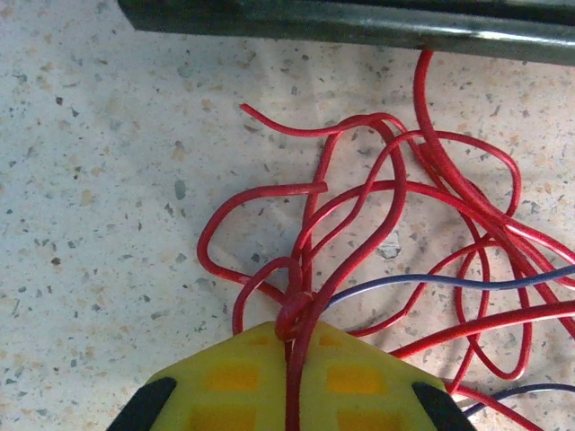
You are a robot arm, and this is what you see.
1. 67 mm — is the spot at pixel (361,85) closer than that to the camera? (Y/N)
N
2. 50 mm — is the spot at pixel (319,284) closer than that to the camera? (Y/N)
N
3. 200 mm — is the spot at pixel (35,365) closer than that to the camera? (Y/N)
Y
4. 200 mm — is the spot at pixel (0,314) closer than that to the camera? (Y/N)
Y
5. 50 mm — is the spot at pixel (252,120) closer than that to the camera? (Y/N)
N
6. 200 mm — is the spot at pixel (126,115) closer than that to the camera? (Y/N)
Y
